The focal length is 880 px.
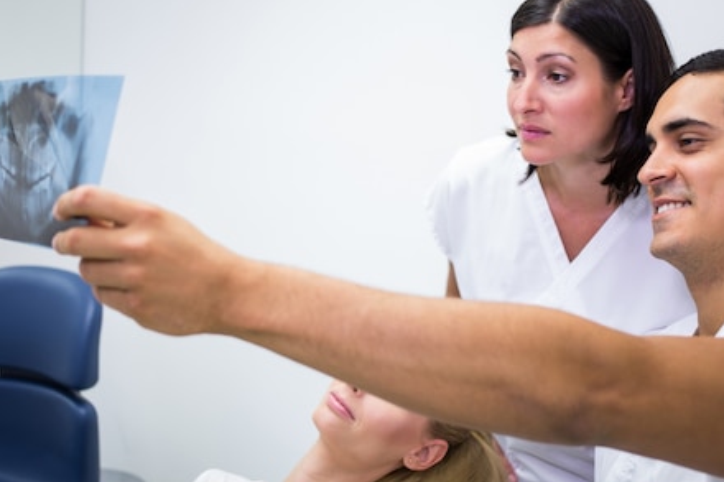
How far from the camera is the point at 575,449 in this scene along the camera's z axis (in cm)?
157

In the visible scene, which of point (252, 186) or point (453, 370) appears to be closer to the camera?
point (453, 370)

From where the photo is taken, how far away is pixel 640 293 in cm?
154

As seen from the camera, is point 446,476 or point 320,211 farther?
point 320,211

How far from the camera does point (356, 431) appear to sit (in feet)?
4.69

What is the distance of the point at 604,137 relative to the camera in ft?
4.95

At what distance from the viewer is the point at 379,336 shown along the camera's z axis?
28.5 inches

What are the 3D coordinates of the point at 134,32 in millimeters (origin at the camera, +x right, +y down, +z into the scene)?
(-715, -656, 2757)

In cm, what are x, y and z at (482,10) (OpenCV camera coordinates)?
(31, -58, 223)

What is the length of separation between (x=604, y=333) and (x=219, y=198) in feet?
6.74

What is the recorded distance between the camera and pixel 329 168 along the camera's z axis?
2.51 metres

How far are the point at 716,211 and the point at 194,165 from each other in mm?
1881

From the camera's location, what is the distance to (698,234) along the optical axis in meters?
1.15

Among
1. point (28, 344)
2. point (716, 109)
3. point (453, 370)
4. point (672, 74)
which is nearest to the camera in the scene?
point (453, 370)

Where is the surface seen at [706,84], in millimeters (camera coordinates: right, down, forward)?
(470, -213, 1203)

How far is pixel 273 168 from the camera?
2604mm

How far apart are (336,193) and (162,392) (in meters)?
0.94

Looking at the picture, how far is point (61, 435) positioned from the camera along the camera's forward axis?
2.07 meters

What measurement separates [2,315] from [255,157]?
855 millimetres

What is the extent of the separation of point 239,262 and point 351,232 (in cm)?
176

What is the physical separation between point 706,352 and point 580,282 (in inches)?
30.0

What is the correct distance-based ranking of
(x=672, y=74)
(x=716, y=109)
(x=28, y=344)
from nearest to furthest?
(x=716, y=109) → (x=672, y=74) → (x=28, y=344)

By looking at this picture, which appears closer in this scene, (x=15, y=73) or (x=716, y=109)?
(x=716, y=109)
